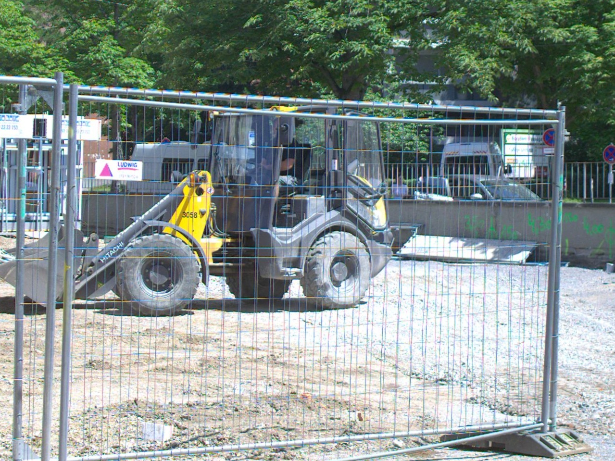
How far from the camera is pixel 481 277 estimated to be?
25673 millimetres

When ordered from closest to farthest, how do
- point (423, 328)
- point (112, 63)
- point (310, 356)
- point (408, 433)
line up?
point (408, 433), point (310, 356), point (423, 328), point (112, 63)

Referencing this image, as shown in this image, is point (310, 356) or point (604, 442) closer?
point (604, 442)

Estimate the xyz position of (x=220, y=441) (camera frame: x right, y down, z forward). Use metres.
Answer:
(-0.49, 1.19, 9.34)

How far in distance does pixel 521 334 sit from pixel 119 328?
421 cm

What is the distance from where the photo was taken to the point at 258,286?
20.7 meters

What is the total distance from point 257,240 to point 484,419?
8568 millimetres

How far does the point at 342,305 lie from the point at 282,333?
2.27 metres

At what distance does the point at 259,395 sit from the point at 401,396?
3.69ft

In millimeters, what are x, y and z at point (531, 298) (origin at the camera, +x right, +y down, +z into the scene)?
(2977, 899, 22017)

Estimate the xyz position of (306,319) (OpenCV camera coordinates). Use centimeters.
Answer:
(-1, 99, 1844)

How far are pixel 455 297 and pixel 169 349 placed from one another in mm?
7595

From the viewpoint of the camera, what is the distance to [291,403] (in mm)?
11557

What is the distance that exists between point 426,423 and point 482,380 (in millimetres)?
2383

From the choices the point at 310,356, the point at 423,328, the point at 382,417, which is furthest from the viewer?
the point at 423,328

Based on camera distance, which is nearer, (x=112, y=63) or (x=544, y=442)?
(x=544, y=442)

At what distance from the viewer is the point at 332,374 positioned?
14.0 meters

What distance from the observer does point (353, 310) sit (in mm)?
19708

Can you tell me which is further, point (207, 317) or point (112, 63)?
point (112, 63)

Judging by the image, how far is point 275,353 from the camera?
51.4 ft

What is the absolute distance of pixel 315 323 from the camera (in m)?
18.3

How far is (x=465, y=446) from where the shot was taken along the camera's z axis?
32.4ft

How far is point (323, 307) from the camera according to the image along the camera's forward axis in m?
20.3
